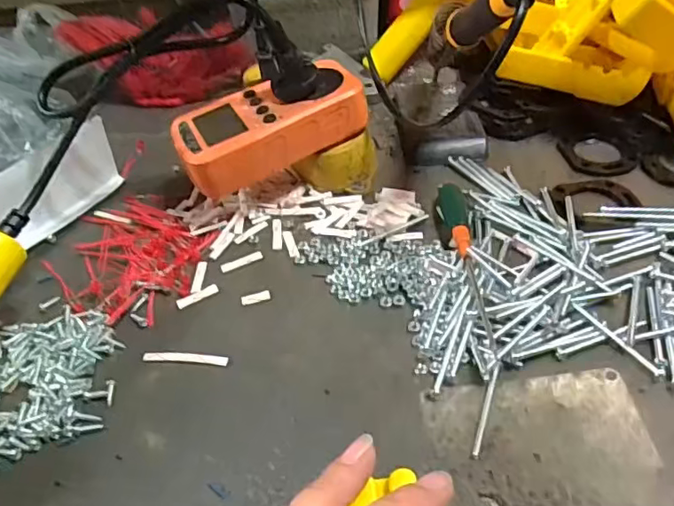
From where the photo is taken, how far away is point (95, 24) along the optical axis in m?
0.51

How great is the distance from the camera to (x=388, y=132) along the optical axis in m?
0.46

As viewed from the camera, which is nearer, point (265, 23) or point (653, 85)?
point (265, 23)

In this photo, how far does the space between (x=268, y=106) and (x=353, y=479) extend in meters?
0.26

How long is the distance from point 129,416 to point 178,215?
15.9 centimetres

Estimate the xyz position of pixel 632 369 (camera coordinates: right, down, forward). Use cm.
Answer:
(15.1, 6.0, 28.6)

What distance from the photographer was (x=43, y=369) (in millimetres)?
314

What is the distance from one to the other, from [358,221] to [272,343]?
0.349ft

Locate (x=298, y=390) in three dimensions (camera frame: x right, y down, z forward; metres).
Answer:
(-0.021, 0.073, 0.300)

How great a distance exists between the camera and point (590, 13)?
45.3cm

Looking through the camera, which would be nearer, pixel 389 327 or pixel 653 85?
pixel 389 327

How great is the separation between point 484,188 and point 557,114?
0.12 metres

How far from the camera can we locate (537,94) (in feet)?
1.52

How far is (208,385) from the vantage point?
30.7 cm

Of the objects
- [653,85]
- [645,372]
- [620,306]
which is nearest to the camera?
[645,372]

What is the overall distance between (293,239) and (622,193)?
0.742ft

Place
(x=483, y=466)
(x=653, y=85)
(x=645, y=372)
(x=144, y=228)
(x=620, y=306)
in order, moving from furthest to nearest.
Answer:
1. (x=653, y=85)
2. (x=144, y=228)
3. (x=620, y=306)
4. (x=645, y=372)
5. (x=483, y=466)

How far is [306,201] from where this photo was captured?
15.84 inches

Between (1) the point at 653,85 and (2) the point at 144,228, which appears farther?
(1) the point at 653,85

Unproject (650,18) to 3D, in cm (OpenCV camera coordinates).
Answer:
(20.2, -15.1, 36.1)

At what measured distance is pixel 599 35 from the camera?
0.46 m

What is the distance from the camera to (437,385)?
0.29 m

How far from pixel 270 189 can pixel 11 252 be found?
0.17 m
